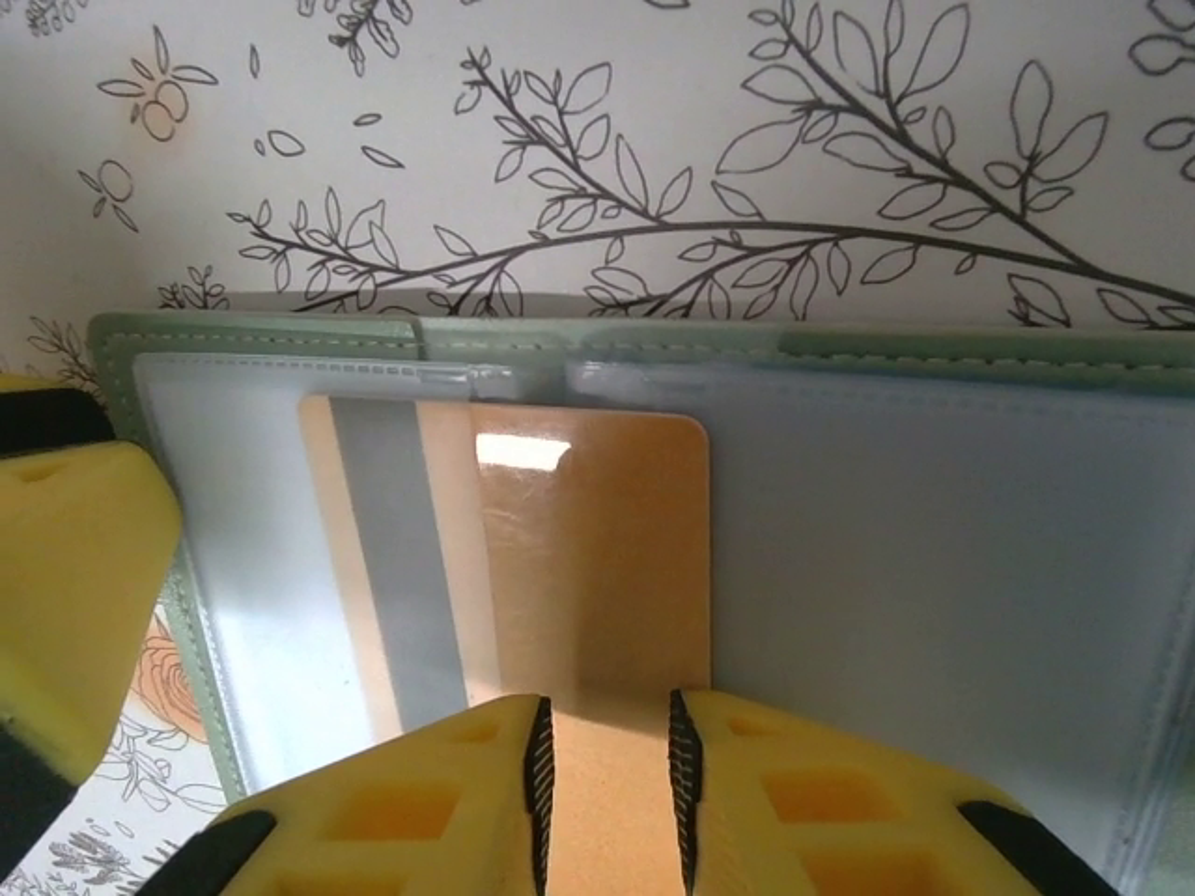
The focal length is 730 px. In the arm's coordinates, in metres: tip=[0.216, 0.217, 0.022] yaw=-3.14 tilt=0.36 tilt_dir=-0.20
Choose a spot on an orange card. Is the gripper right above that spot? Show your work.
Orange card: pixel (579, 542)
Where the gripper would land: (625, 696)
Offset right in the image ≈ -0.006 m
Offset up in the image ≈ 0.023 m
Image right, in the arm's axes = (cos(yaw), sin(yaw)) = (cos(-3.14), sin(-3.14)) = (-1.000, -0.002)
Image up, in the arm's axes = (-sin(yaw), cos(yaw)) = (0.002, -1.000)
Move = offset right · image right + offset up · image up = -0.006 · (-1.000, -0.002) + 0.023 · (0.002, -1.000) = (0.006, -0.023) m
Target = tip + move = (0.216, 0.217) + (0.006, -0.023) = (0.222, 0.194) m
Distance to move = √(0.006² + (-0.023)²) = 0.024 m
Lined up (within 0.02 m)? 0.024 ≥ 0.02, so no
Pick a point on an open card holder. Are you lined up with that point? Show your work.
Open card holder: pixel (934, 348)
Where the gripper would land: (625, 696)
Offset right in the image ≈ 0.032 m
Offset up in the image ≈ 0.049 m
Image right, in the arm's axes = (cos(yaw), sin(yaw)) = (cos(-3.14), sin(-3.14)) = (-1.000, -0.002)
Image up, in the arm's axes = (-sin(yaw), cos(yaw)) = (0.002, -1.000)
Move = offset right · image right + offset up · image up = 0.032 · (-1.000, -0.002) + 0.049 · (0.002, -1.000) = (-0.032, -0.049) m
Target = tip + move = (0.216, 0.217) + (-0.032, -0.049) = (0.184, 0.168) m
Distance to move = √((-0.032)² + (-0.049)²) = 0.059 m
Lined up (within 0.02 m)? 0.059 ≥ 0.02, so no
